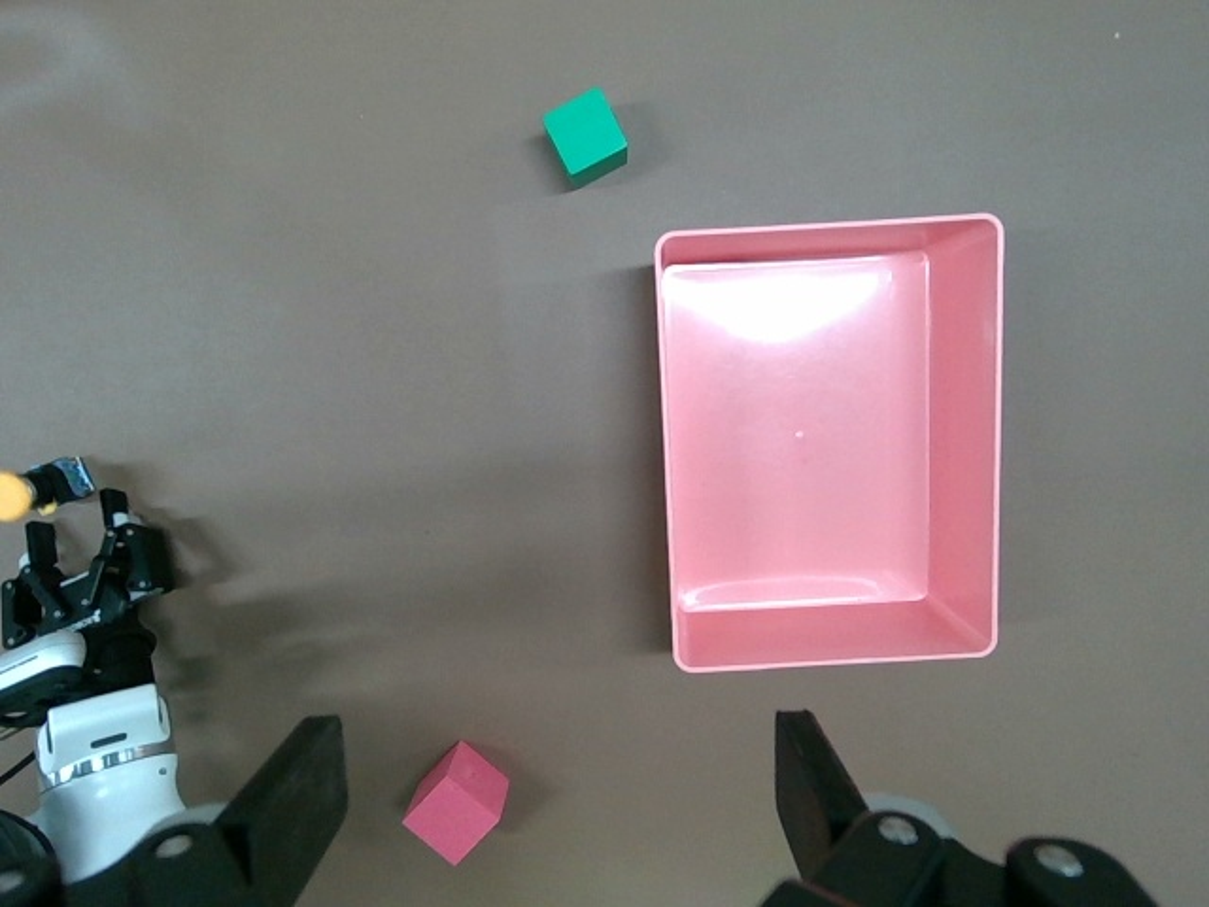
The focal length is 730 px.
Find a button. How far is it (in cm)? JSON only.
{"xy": [23, 492], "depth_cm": 57.1}
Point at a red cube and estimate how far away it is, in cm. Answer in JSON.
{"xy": [456, 804], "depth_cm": 60.7}
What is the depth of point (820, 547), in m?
0.633
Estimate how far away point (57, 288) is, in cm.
61.7
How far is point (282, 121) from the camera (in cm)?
59.4
